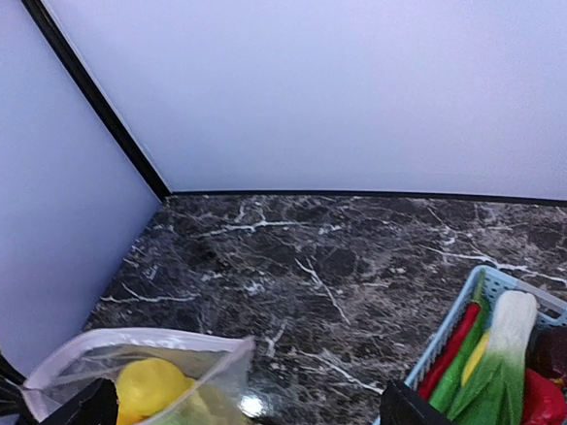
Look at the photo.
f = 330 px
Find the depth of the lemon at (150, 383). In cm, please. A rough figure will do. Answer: roughly 31 centimeters
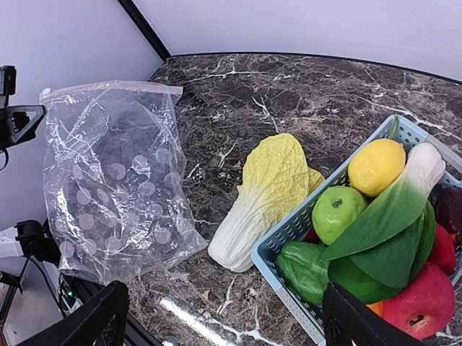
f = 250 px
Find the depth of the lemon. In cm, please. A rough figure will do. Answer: roughly 25 centimeters
